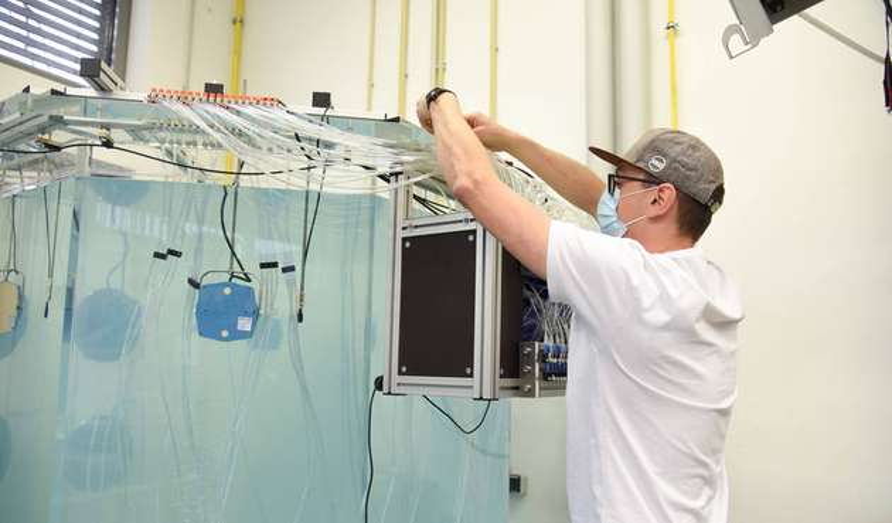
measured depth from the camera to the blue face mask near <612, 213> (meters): 1.8
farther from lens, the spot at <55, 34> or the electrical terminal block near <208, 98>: spot at <55, 34>
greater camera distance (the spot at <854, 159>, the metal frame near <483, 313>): spot at <854, 159>
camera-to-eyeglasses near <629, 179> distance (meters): 1.8
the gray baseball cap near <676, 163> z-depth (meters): 1.7
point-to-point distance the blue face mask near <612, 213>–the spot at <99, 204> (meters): 1.3
